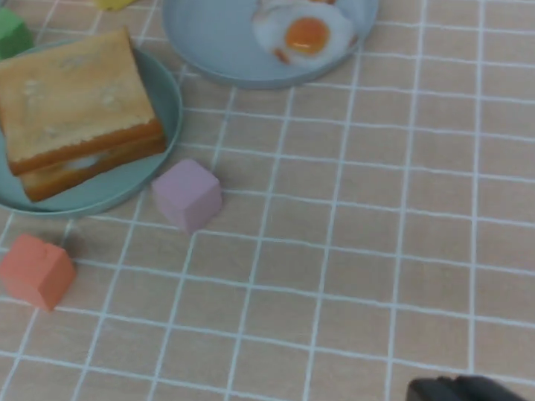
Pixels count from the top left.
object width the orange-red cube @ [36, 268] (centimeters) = 4.9
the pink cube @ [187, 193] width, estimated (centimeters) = 4.7
